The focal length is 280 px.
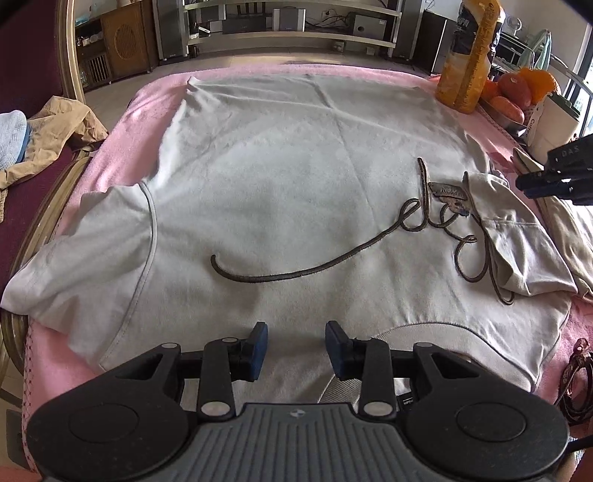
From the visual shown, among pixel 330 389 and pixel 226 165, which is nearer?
pixel 330 389

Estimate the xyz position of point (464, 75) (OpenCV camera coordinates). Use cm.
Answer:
(30.3, -31.0, 37.3)

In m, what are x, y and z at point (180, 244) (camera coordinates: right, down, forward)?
(-0.085, 0.001, 0.191)

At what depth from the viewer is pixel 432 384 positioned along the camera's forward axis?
63 millimetres

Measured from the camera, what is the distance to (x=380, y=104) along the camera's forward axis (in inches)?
15.18

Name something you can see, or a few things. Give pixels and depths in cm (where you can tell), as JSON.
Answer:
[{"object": "tan garment", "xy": [61, 130]}, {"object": "pink blanket", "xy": [121, 148], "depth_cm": 28.7}]

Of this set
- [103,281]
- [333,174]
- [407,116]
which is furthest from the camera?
[407,116]

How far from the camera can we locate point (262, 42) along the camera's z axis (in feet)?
6.047

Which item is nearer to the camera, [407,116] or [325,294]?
[325,294]

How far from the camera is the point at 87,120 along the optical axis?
0.813 feet

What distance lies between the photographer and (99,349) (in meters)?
0.135

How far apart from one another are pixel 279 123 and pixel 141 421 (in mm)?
327

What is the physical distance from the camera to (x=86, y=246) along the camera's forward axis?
0.178 metres

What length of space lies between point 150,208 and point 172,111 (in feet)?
0.729

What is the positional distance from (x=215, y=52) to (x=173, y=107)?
6.794 ft

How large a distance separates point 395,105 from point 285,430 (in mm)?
459

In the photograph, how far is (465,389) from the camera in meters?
0.057

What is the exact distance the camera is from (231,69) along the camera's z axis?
457 millimetres
